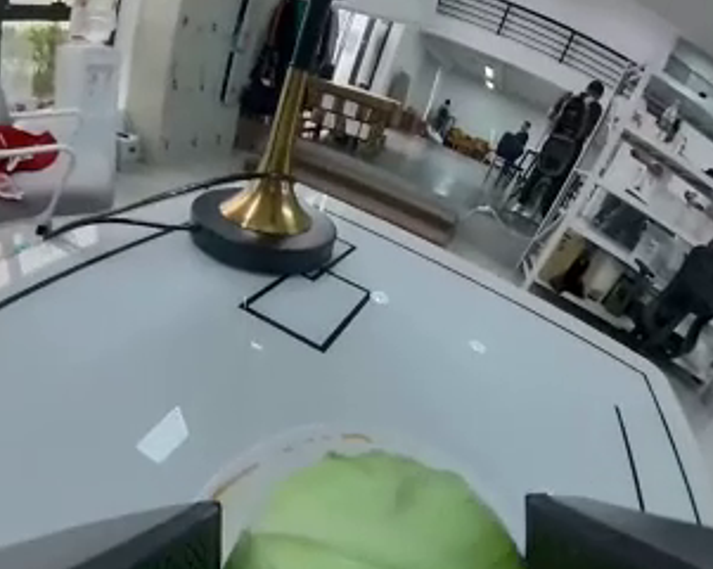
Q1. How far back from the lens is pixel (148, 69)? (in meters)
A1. 2.180

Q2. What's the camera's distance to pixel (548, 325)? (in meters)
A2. 0.383

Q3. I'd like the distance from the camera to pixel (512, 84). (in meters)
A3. 5.102

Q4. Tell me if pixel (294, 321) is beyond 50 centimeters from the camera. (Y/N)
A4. N.

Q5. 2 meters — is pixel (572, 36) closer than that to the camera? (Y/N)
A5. N.

